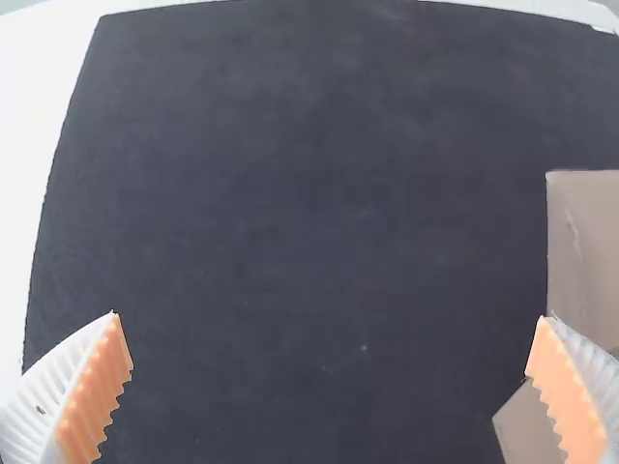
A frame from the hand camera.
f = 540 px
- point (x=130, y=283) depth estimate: 42.8 cm
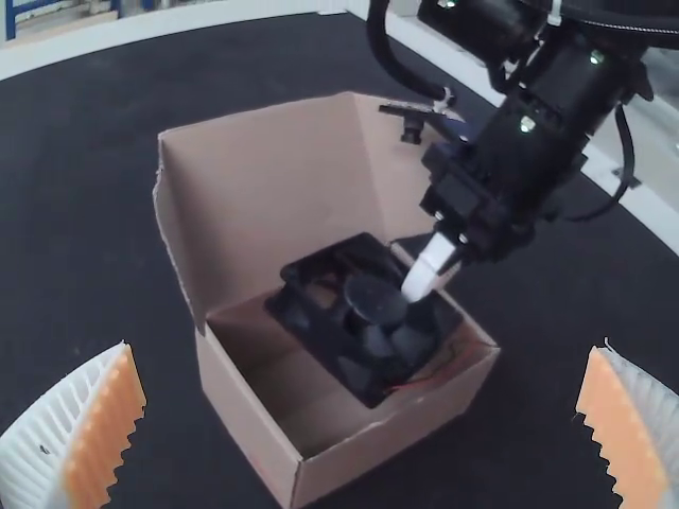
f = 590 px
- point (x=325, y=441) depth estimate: 42.7 cm
